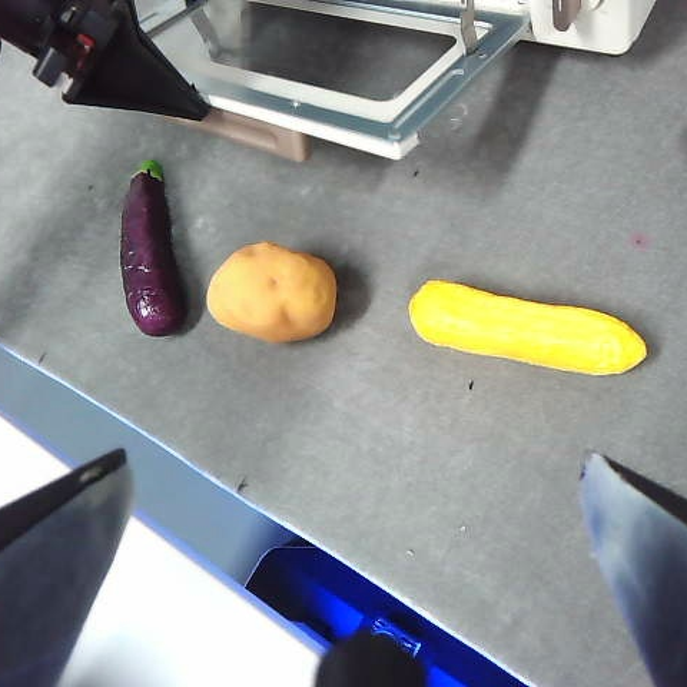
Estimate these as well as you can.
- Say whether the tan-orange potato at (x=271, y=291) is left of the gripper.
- Yes
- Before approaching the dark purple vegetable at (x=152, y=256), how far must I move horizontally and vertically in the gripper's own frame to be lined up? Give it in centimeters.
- Shift 15.1 centimeters to the left and 4.1 centimeters down.
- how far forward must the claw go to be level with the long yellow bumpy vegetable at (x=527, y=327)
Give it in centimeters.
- 22.0 centimeters.
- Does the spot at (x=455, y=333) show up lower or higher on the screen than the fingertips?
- In the picture, the spot at (x=455, y=333) appears higher than the fingertips.
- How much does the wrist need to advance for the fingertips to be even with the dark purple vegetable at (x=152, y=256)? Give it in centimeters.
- 34.9 centimeters forward.
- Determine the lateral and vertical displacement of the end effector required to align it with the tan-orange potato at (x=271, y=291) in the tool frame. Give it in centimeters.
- To center the tan-orange potato at (x=271, y=291) on the tool axis, the gripper moves 5.4 centimeters to the left and 4.4 centimeters down.
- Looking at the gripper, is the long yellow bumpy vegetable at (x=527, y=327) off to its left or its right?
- I'd say right.
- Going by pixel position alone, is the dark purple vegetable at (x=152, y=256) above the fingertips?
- Yes.
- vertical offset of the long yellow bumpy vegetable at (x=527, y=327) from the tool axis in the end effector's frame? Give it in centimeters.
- Move 4.9 centimeters down.
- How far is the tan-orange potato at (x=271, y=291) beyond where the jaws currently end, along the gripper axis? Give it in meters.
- Something like 0.270 meters.
